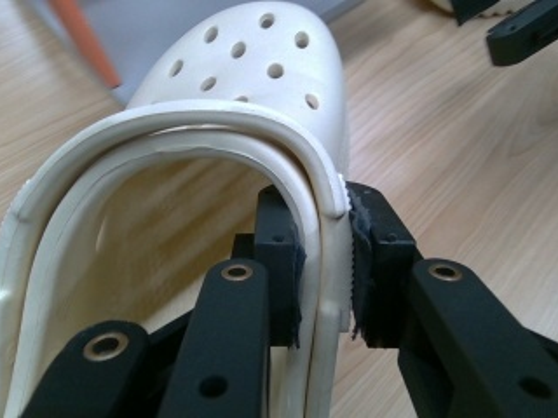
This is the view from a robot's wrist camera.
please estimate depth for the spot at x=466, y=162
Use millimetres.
263 mm.
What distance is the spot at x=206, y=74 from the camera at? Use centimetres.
12.9 cm.
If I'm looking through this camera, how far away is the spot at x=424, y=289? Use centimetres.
6.8 cm.
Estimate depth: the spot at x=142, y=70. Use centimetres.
24.7 cm.
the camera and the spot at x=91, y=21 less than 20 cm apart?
No.
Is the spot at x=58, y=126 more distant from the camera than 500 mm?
No.
